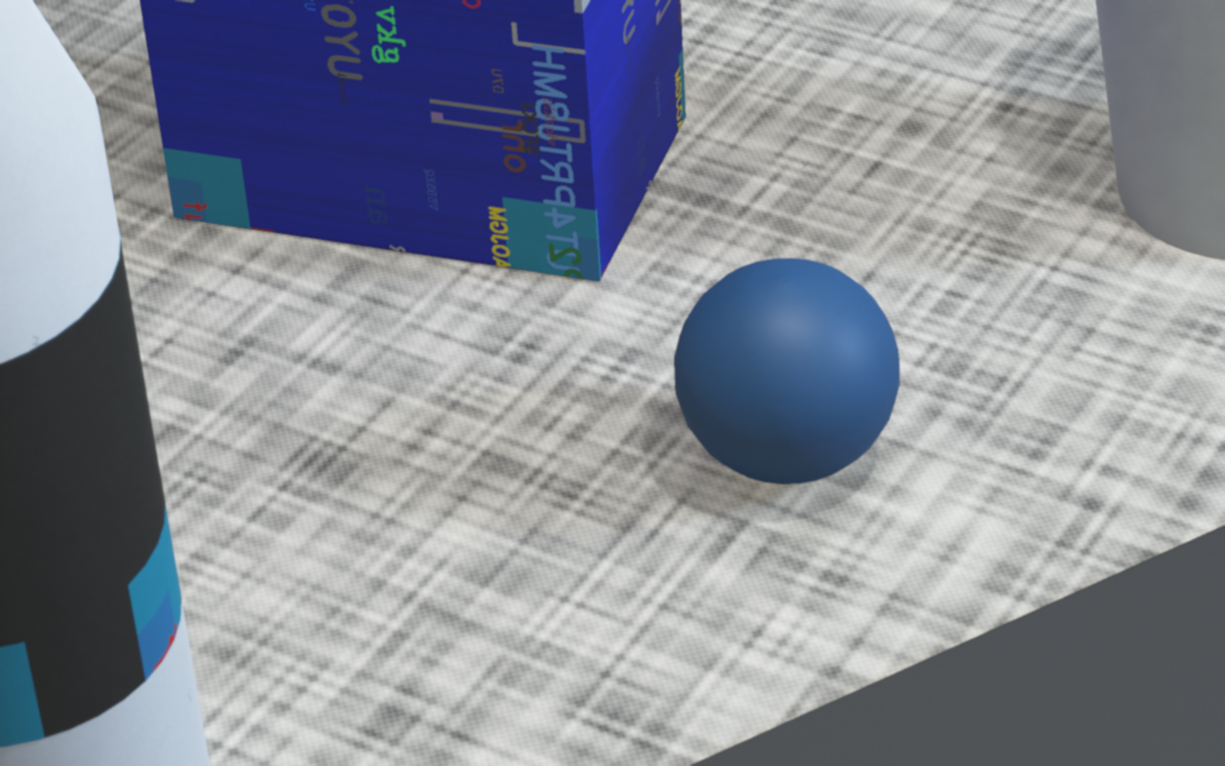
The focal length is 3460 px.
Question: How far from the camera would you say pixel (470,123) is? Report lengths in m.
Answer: 0.699 m

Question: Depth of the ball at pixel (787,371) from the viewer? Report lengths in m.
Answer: 0.633 m

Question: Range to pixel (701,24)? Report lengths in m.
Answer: 0.790 m

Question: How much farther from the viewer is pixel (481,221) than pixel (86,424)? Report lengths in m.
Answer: 0.182 m

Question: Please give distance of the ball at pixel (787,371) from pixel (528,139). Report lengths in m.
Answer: 0.093 m

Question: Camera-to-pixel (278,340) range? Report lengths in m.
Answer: 0.705 m

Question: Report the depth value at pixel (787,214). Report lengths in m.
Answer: 0.730 m

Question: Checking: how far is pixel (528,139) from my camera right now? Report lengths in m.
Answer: 0.697 m

